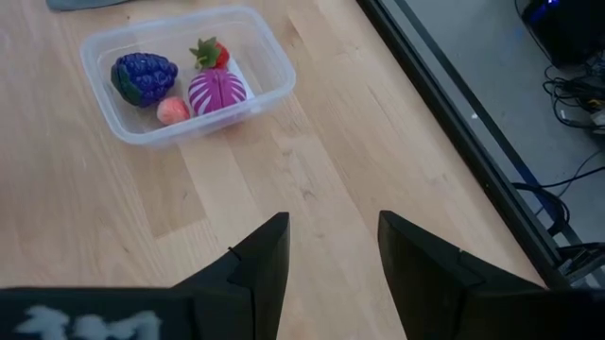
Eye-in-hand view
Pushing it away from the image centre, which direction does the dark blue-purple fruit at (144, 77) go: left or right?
left
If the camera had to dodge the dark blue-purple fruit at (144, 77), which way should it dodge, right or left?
right
